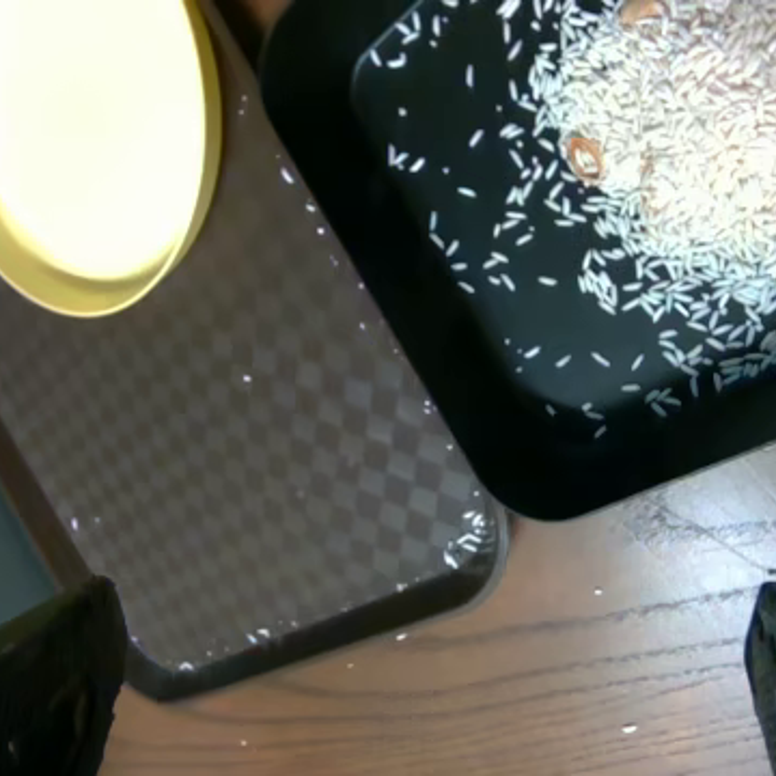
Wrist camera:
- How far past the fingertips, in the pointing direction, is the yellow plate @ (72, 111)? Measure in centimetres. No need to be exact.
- 27 cm from the fingertips.
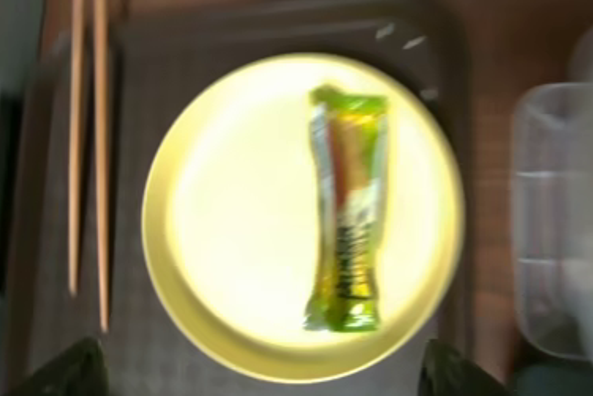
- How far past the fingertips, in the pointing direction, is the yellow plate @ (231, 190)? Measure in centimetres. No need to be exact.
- 22 cm from the fingertips.
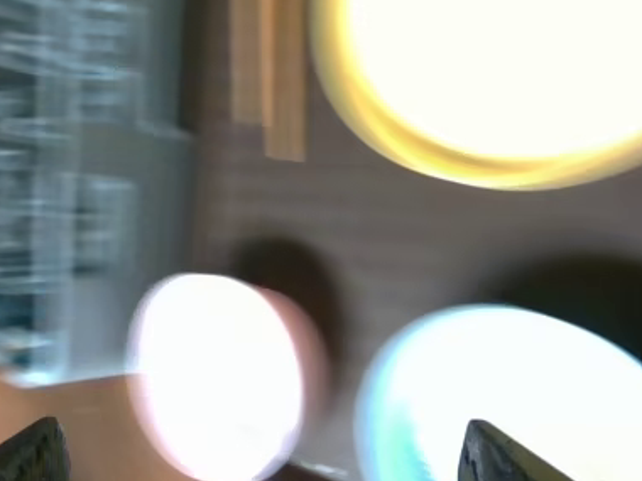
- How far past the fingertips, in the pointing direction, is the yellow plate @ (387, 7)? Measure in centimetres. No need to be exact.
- 24 cm from the fingertips.
